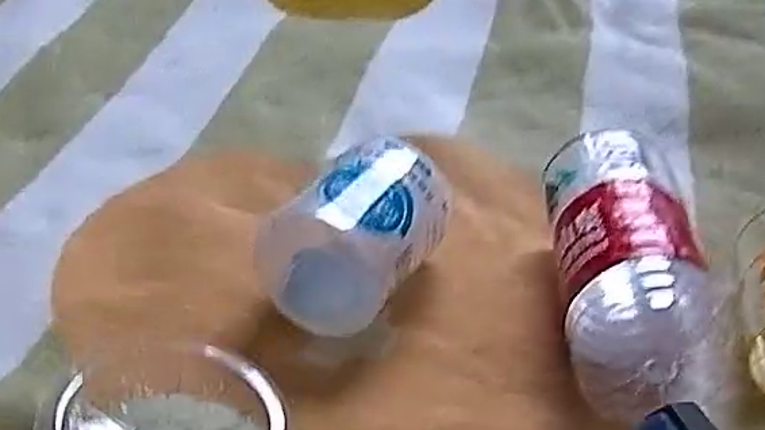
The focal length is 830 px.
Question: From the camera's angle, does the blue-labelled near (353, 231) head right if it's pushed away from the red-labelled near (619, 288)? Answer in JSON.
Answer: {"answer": "no"}

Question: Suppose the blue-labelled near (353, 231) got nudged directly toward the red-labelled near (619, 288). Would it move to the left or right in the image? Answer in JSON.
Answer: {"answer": "right"}

